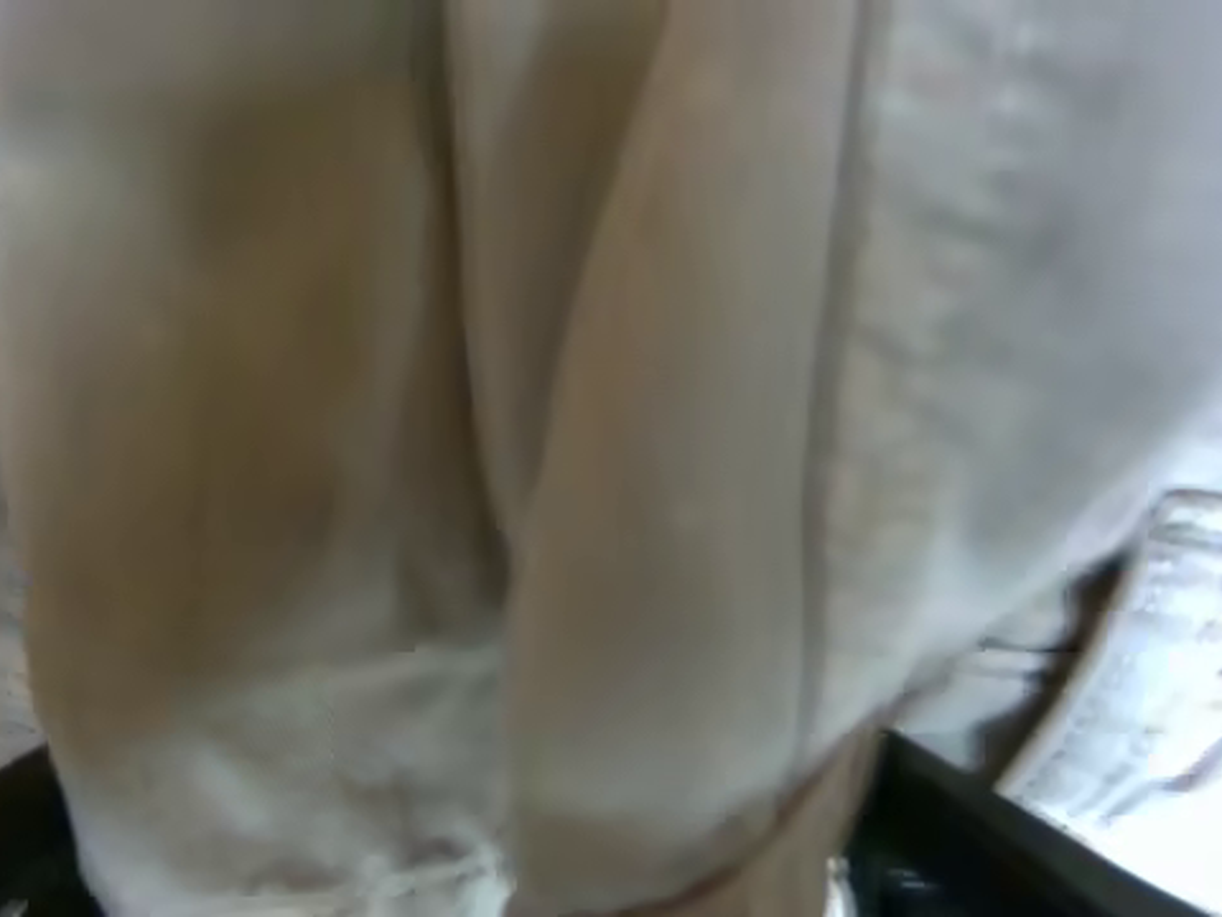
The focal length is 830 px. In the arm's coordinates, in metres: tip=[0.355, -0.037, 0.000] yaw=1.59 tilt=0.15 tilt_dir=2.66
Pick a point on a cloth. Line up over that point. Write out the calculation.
Cloth: at (879, 319)
Where the gripper would land: (489, 716)
Error right in the image ≈ 0.044 m
Error up in the image ≈ 0.048 m
Image right, in the arm's axes = (cos(yaw), sin(yaw)) = (cos(1.59), sin(1.59)) = (-0.019, 1.000)
Image up, in the arm's axes = (-sin(yaw), cos(yaw)) = (-1.000, -0.019)
Move = error right × image right + error up × image up = 0.044 × (-0.019, 1.000) + 0.048 × (-1.000, -0.019) = (-0.049, 0.043) m
Goal = tip + move = (0.355, -0.037) + (-0.049, 0.043) = (0.306, 0.006) m
Length of the move = √((-0.049)² + 0.043²) = 0.065 m
Lined up already (within 0.02 m)? 0.065 ≥ 0.02, so no
